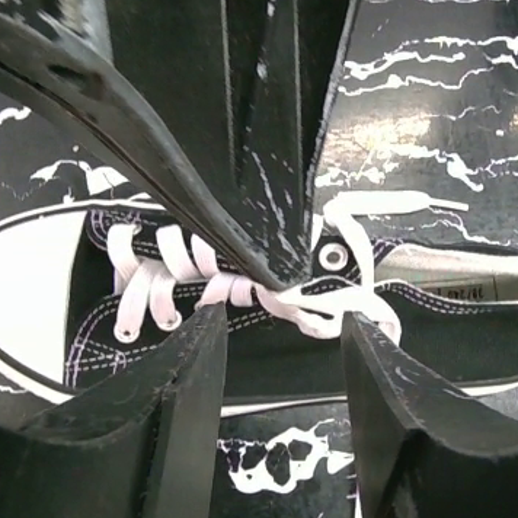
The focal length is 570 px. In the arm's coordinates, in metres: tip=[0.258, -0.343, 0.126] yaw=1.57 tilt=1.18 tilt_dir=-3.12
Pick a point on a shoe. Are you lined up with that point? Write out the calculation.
Shoe: pixel (67, 290)
Going straight down, the gripper lands at: (295, 361)
Offset right in the image ≈ -0.088 m
Offset up in the image ≈ 0.025 m
Image right, in the arm's axes = (cos(yaw), sin(yaw)) = (cos(1.57), sin(1.57)) = (0.001, 1.000)
Image up, in the arm's axes = (-sin(yaw), cos(yaw)) = (-1.000, 0.001)
Move = offset right × image right + offset up × image up = -0.088 × (0.001, 1.000) + 0.025 × (-1.000, 0.001) = (-0.025, -0.088) m
Goal = tip + move = (0.258, -0.343) + (-0.025, -0.088) = (0.233, -0.431) m
Distance to move = √((-0.025)² + (-0.088)²) = 0.091 m
Lined up (within 0.02 m)? 0.091 ≥ 0.02, so no
